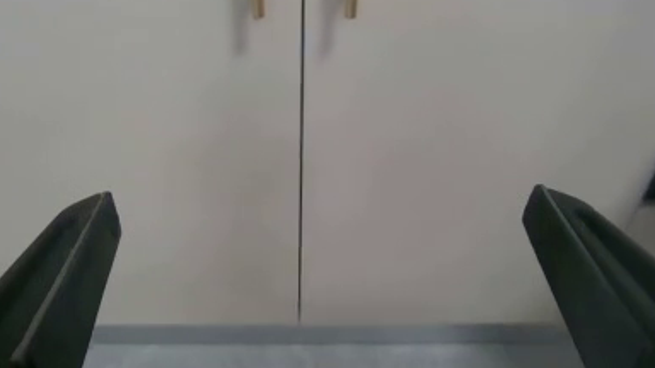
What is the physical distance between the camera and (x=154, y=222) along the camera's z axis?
2.139ft

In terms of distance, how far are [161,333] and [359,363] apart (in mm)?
329

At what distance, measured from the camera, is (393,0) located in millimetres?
521

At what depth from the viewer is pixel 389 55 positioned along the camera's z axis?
21.75 inches

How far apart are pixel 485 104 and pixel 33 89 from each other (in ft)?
1.502

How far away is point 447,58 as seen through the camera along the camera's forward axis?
0.559 meters

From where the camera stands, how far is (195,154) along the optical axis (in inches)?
23.58

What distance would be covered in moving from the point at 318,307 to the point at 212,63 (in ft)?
1.275

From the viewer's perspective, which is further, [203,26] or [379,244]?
[379,244]

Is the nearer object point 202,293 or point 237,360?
point 202,293

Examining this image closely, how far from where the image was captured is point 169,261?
69.4cm

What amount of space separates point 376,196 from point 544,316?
14.15 inches

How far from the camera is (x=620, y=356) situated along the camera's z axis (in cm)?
9.3

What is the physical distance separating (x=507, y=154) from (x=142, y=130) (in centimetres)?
39.9

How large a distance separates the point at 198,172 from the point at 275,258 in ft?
0.529

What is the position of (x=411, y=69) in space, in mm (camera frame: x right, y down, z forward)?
(81, -113, 563)

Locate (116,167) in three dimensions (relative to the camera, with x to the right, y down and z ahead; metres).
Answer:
(-0.234, -0.019, 0.599)

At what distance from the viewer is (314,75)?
0.557 meters

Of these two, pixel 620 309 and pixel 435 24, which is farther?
pixel 435 24

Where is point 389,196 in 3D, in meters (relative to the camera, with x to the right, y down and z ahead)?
(0.071, 0.015, 0.660)

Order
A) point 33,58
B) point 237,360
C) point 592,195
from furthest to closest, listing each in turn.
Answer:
point 237,360, point 592,195, point 33,58

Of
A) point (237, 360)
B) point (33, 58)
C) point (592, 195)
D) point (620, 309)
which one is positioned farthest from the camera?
point (237, 360)

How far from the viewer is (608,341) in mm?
97
